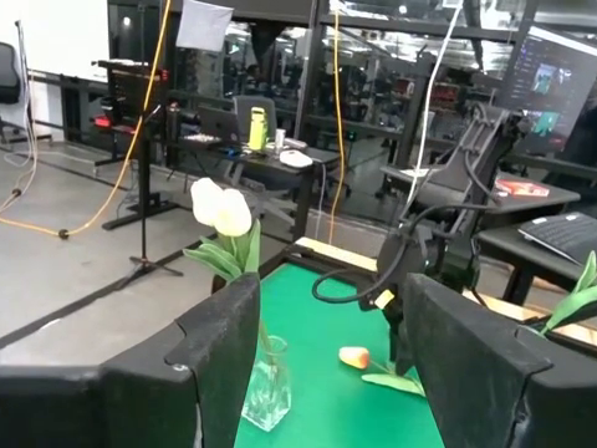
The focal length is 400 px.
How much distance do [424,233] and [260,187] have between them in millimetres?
3016

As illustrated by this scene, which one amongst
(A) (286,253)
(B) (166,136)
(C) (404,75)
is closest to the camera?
(A) (286,253)

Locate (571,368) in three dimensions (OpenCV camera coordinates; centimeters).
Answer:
(4.3, 2.3, 6.3)

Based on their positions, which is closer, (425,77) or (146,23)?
(425,77)

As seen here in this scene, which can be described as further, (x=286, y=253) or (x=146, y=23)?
(x=146, y=23)

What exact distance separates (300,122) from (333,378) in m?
3.275

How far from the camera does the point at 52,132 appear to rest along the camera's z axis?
4714 mm

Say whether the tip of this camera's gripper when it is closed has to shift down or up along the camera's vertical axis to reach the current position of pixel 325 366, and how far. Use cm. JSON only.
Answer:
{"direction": "down", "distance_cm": 20.7}

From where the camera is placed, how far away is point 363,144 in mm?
3757

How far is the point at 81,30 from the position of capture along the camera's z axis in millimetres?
4028

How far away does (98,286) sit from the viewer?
232.5cm

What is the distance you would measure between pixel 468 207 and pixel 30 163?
15.553 feet

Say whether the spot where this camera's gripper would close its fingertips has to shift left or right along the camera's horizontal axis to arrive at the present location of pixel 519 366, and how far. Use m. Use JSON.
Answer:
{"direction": "right", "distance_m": 0.026}

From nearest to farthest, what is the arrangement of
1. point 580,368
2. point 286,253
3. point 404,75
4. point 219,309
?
point 580,368 → point 219,309 → point 286,253 → point 404,75

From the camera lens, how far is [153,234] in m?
3.055

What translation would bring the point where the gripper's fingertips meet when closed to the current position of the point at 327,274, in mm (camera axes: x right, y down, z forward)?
(55, 89, 767)

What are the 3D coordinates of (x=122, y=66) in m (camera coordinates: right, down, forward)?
(-1.067, -0.953, 2.419)

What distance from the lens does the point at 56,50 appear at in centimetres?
420.6

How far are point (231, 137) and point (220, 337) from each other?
2677 millimetres

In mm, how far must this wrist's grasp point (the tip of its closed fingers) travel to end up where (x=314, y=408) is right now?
505

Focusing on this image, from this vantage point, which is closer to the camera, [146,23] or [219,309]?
[219,309]

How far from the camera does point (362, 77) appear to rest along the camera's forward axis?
362.9 cm

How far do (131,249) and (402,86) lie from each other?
262.0cm

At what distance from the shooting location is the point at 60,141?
16.091ft

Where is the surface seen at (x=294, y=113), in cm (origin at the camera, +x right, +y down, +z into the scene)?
(-4.3, -102.5, 377.0)

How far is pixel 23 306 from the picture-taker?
81.19 inches

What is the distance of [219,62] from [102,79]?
149.8 centimetres
